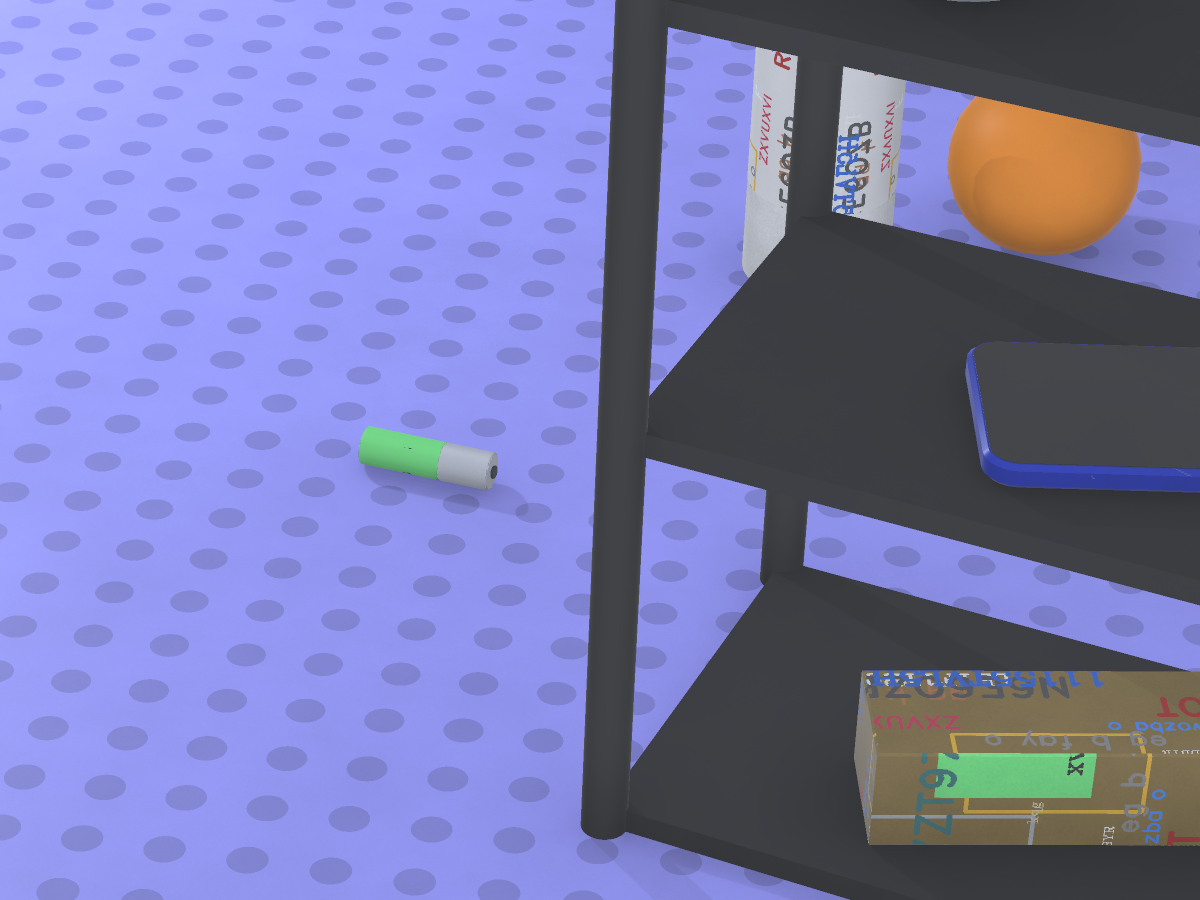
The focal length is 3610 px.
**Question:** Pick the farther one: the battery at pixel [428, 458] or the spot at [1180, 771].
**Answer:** the battery at pixel [428, 458]

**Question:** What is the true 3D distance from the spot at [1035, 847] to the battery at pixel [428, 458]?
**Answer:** 0.29 m

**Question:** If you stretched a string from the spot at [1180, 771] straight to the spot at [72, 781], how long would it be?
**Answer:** 0.35 m

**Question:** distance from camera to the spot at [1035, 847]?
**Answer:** 1.14 m

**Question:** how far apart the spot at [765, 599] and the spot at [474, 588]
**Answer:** 0.10 m

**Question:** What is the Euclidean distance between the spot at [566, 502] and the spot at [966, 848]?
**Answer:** 0.24 m

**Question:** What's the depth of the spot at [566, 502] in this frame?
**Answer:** 1.32 m

